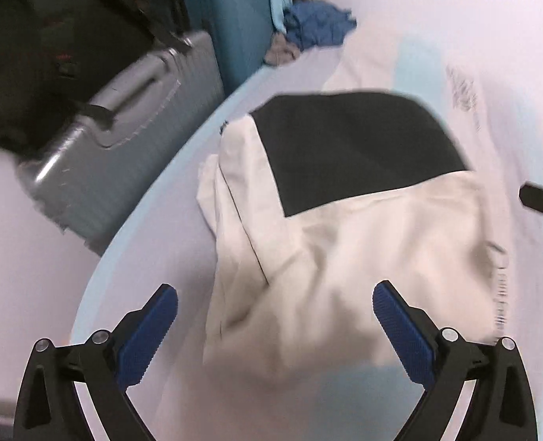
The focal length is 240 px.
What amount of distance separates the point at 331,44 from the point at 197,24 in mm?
409

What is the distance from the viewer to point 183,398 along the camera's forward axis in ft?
0.670

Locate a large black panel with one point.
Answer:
(355, 147)

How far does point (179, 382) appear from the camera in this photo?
0.705 ft

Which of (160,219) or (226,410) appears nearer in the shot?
(226,410)

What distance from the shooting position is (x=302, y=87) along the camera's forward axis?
477 millimetres

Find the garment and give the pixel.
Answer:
(355,237)

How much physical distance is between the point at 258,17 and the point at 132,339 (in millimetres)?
734

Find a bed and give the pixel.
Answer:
[454, 39]

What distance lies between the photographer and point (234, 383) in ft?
0.685

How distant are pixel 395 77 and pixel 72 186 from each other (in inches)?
30.22

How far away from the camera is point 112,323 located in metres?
0.261

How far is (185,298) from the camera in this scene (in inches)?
10.73

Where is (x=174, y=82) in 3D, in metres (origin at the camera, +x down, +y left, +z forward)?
(-0.281, 0.199, 0.413)

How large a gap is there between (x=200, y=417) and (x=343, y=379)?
15.8 centimetres

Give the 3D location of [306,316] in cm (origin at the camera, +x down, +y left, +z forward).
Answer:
(9.1, -3.3, 21.8)

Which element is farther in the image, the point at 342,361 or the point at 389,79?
the point at 389,79

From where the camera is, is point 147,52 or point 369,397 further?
point 147,52

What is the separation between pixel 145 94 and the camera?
1.198 ft

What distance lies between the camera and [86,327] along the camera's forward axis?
260 mm

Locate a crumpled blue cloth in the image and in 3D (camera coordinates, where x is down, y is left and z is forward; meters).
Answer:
(316, 23), at (-0.624, -0.140, 0.579)

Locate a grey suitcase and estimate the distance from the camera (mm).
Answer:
(118, 150), 364 mm
